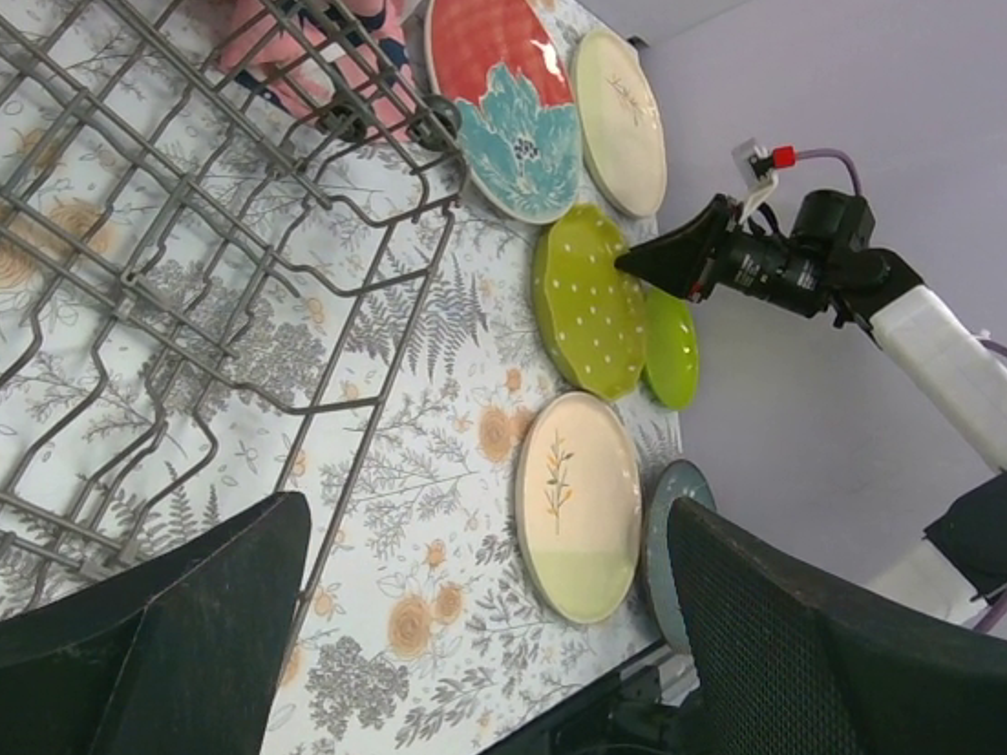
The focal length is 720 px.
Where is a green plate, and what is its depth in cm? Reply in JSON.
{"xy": [589, 304], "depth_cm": 71.1}
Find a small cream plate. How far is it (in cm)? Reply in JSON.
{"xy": [578, 485], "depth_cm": 66.5}
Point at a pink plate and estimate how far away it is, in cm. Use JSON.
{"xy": [496, 64], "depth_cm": 62.2}
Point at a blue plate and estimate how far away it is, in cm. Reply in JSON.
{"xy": [682, 481], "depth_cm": 81.2}
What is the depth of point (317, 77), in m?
0.435
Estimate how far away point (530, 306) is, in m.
0.645
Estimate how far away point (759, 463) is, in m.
0.865
